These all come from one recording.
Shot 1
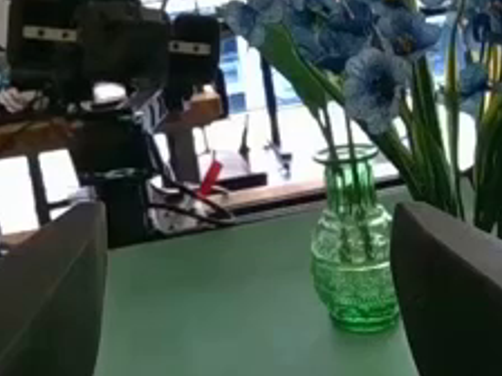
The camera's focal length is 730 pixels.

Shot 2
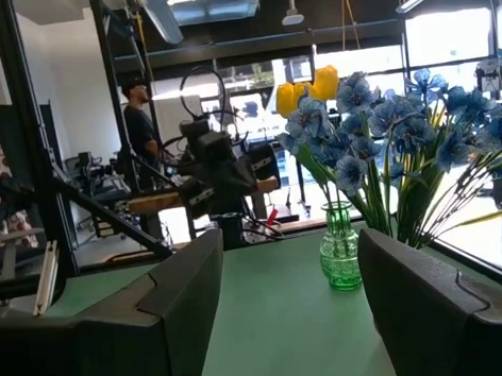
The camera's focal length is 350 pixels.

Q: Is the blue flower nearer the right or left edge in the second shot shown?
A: Right
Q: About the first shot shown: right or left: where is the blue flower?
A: Right
